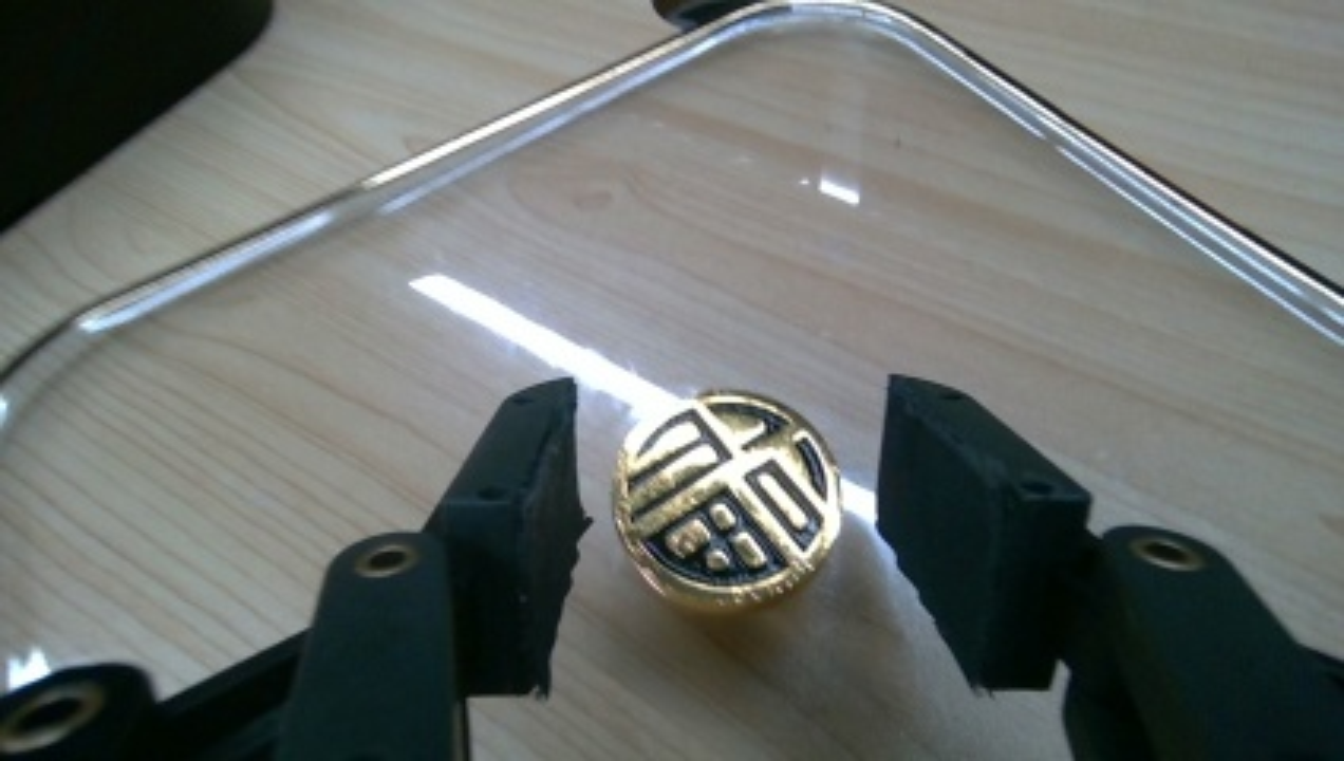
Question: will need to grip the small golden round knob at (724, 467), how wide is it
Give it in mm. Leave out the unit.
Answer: 33

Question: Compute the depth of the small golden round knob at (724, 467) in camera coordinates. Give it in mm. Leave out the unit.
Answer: 102

